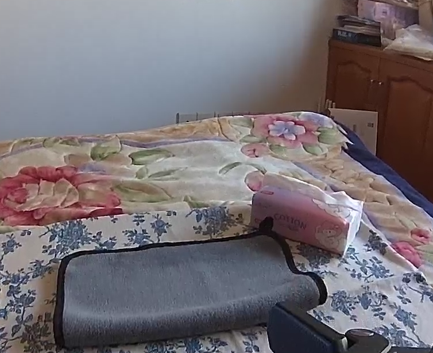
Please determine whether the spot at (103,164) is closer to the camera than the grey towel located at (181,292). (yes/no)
No

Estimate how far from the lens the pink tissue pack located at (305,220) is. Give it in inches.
23.6 in

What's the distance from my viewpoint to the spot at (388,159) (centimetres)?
168.3 cm

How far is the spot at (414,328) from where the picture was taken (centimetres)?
44.1 cm

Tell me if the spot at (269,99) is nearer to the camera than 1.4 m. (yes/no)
No

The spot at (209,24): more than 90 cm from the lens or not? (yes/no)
Yes

